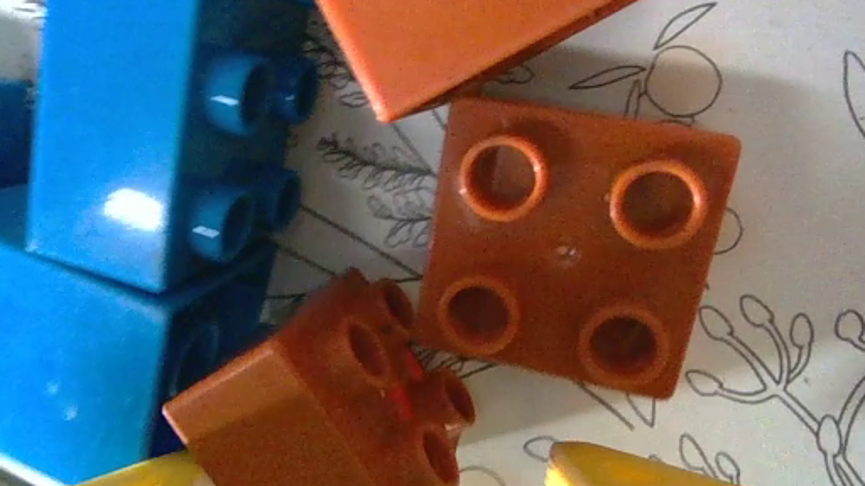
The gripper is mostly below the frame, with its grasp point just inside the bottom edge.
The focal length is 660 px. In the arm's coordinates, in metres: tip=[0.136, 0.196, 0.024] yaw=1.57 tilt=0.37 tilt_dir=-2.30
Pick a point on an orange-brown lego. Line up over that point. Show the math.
Orange-brown lego: pixel (580, 218)
Going straight down, the gripper lands at: (388, 478)
Offset right in the picture ≈ 0.024 m
Offset up in the picture ≈ 0.039 m
Picture right, in the arm's axes = (cos(yaw), sin(yaw)) = (cos(1.57), sin(1.57)) = (0.001, 1.000)
Picture up, in the arm's axes = (-sin(yaw), cos(yaw)) = (-1.000, 0.001)
Move = offset right · picture right + offset up · picture up = 0.024 · (0.001, 1.000) + 0.039 · (-1.000, 0.001) = (-0.039, 0.024) m
Goal = tip + move = (0.136, 0.196) + (-0.039, 0.024) = (0.097, 0.220) m
Distance to move = √((-0.039)² + 0.024²) = 0.046 m
Lined up before the move (within 0.02 m)? 0.046 ≥ 0.02, so no
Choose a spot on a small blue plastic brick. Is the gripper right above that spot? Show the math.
Small blue plastic brick: pixel (178, 80)
Going straight down, the gripper lands at: (388, 478)
Offset right in the picture ≈ -0.019 m
Offset up in the picture ≈ 0.055 m
Picture right, in the arm's axes = (cos(yaw), sin(yaw)) = (cos(1.57), sin(1.57)) = (0.001, 1.000)
Picture up, in the arm's axes = (-sin(yaw), cos(yaw)) = (-1.000, 0.001)
Move = offset right · picture right + offset up · picture up = -0.019 · (0.001, 1.000) + 0.055 · (-1.000, 0.001) = (-0.055, -0.019) m
Goal = tip + move = (0.136, 0.196) + (-0.055, -0.019) = (0.081, 0.177) m
Distance to move = √((-0.055)² + (-0.019)²) = 0.058 m
Lined up (within 0.02 m)? 0.058 ≥ 0.02, so no
